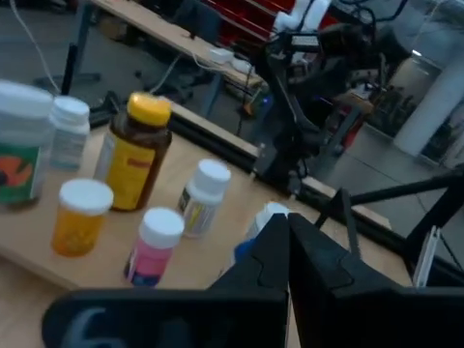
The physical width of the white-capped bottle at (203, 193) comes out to 4.7 cm.
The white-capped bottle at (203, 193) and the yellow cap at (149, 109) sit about 11.4 cm from each other.
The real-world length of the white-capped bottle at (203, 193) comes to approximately 10.3 cm.
